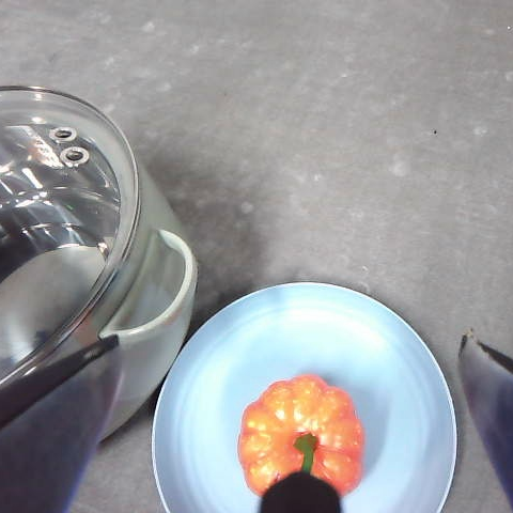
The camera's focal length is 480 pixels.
### How far would the fingers have to move in a straight line to touch the plate at (295, 322)? Report lengths in centimetres. Reply in plain English.
24.0 centimeters, roughly.

### How distant is the pumpkin at (300, 429) from the gripper fingertips? Report lengths in centimetres. Reply in plain English.
approx 16.9 centimeters

### What is the projected distance from the fingertips to the lid at (17, 214) along the approach direction? Report lengths in centimetres. Reply in plain English.
About 25.5 centimeters.

### The lid at (17, 214) on the left side of the tool? Write 1 for yes and 0 for no.
1

